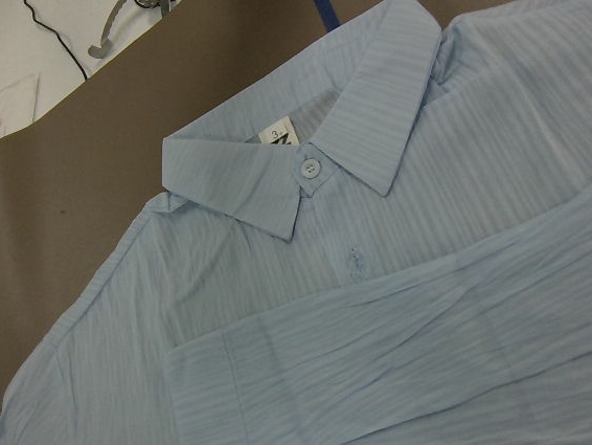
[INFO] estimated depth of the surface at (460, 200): 26.0 centimeters
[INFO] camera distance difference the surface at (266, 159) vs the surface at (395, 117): 4.3 centimeters
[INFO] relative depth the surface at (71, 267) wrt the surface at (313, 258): 10.5 centimeters
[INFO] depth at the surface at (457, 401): 23.6 centimeters
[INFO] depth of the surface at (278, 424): 27.7 centimeters
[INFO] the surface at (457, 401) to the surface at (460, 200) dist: 10.2 centimeters
